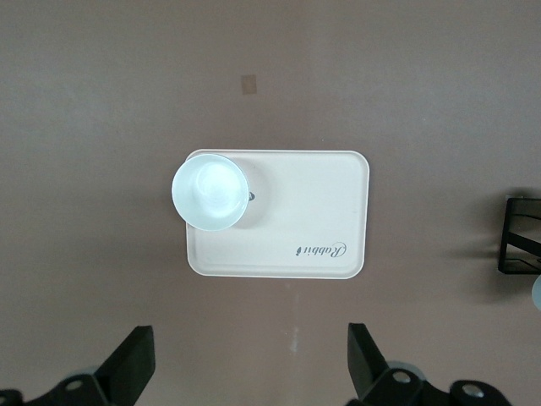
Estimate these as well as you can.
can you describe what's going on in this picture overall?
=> a camera looks down at a plain brownish-grey surface with a white rounded tray on it and a white cup on the tray's upper left corner. two dark gripper parts poke in from the bottom, and a black object sits partly in view at the right edge.
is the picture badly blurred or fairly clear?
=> fairly clear
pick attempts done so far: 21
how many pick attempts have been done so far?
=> 21 attempts
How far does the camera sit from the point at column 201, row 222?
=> approximately 0.522 meters
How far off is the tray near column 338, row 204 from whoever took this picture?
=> approximately 0.555 meters
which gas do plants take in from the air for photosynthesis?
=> carbon dioxide
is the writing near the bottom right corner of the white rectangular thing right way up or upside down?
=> upside down
